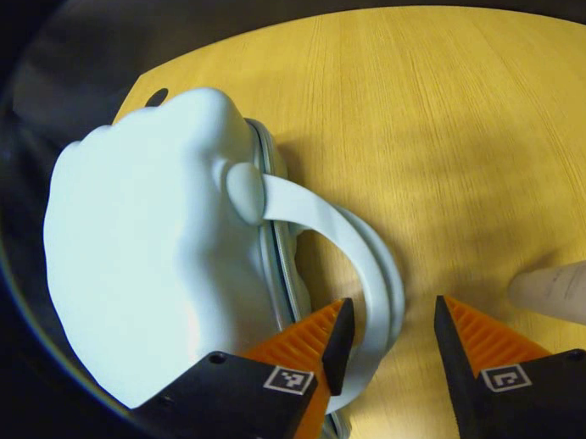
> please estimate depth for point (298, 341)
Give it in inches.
4.1 in
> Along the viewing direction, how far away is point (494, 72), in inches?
8.3 in
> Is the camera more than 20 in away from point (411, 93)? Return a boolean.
false
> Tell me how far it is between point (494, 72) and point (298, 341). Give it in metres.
0.361 m
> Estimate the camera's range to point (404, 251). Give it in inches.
7.8 in
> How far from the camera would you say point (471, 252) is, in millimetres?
179 mm
